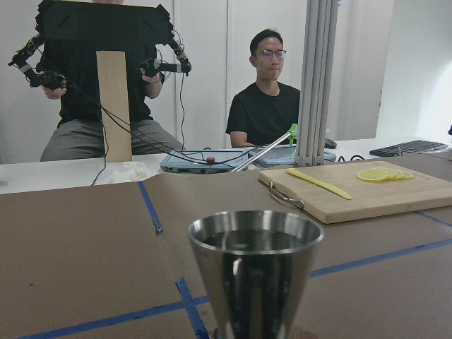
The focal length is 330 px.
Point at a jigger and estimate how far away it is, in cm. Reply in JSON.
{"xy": [255, 256], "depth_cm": 10.0}
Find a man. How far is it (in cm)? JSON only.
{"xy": [264, 109], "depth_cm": 186.4}
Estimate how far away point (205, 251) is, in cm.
10.8
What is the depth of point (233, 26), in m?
2.592
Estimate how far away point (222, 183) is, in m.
0.658
